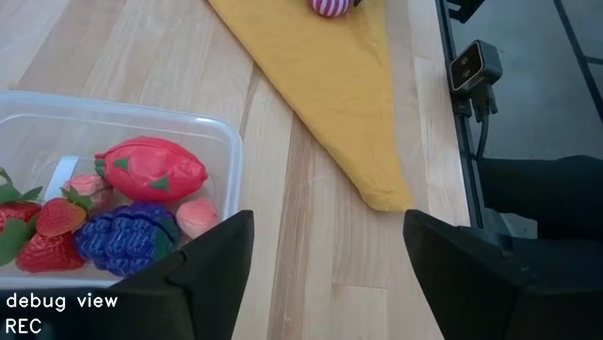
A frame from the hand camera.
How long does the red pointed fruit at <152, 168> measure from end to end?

Probably 7.5 centimeters.

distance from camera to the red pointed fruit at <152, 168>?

20.1 centimeters from the camera.

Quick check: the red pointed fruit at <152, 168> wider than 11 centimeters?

No.

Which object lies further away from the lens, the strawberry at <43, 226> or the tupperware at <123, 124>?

The tupperware, by depth.

